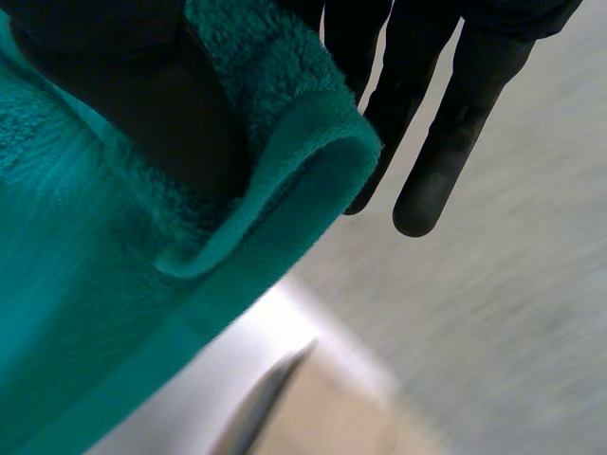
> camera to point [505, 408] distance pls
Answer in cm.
60.0 cm
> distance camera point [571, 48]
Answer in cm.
48.3 cm
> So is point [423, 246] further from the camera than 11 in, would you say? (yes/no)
Yes
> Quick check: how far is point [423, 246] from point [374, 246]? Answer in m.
0.075 m
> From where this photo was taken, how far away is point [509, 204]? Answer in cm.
53.7 cm
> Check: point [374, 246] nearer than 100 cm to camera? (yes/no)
Yes
